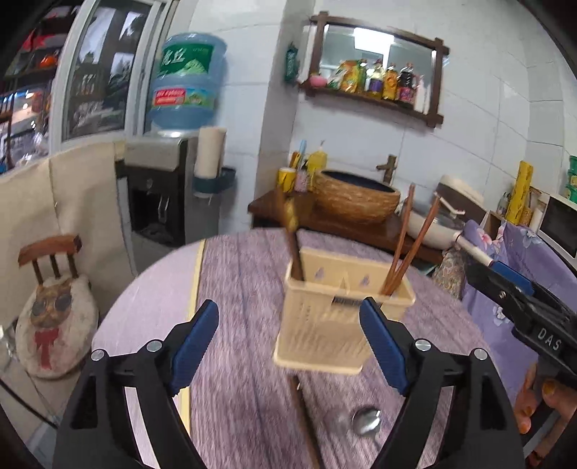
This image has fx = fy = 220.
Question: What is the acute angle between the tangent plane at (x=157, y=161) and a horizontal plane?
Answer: 88 deg.

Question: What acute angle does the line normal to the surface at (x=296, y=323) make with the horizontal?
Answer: 3 deg.

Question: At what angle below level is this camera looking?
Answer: 26 deg.

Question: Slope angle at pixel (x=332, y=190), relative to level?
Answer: 87 deg.

